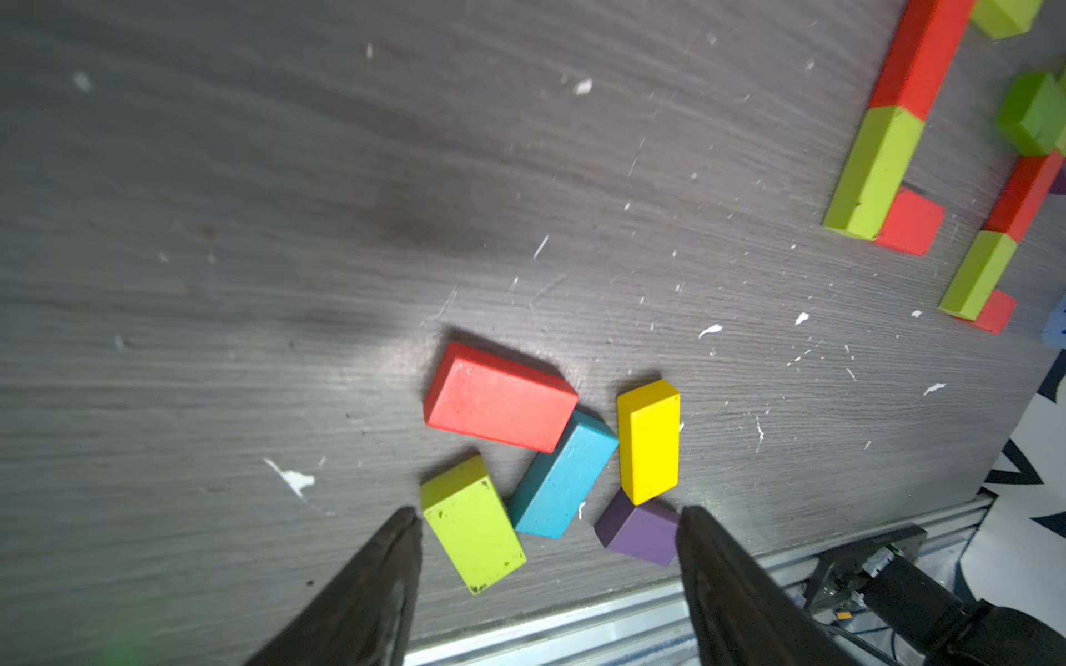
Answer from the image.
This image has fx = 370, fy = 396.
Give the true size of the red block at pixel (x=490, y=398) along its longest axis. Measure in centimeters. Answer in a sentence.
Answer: The longest side of the red block at pixel (x=490, y=398) is approximately 6.1 centimeters.
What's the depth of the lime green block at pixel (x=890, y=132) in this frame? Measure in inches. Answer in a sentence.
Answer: The lime green block at pixel (x=890, y=132) appears at a camera distance of 7.4 inches.
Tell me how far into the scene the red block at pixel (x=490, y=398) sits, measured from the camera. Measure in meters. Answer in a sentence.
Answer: The z-distance from the camera to the red block at pixel (x=490, y=398) is 0.149 meters.
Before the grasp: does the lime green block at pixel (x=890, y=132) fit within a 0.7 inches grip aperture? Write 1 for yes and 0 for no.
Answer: 0
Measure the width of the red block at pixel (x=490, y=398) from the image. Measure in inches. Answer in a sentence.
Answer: A grasp on the red block at pixel (x=490, y=398) requires a jaw opening of about 1.2 inches.
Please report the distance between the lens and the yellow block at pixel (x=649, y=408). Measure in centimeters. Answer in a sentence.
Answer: The range from the camera to the yellow block at pixel (x=649, y=408) is 18.5 centimeters.
